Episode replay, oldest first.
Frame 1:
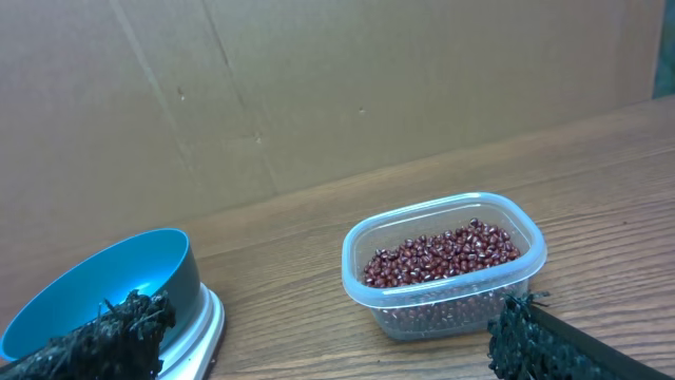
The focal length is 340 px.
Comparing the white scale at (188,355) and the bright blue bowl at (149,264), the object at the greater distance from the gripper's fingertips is the bright blue bowl.
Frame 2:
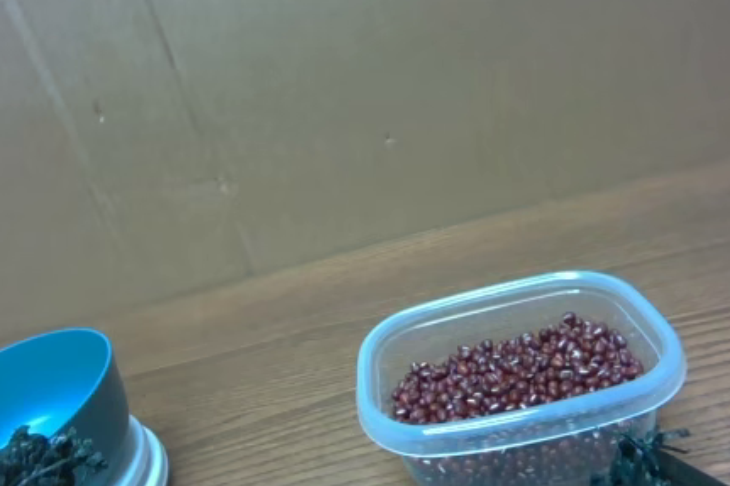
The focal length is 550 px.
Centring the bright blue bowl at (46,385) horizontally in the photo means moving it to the right.
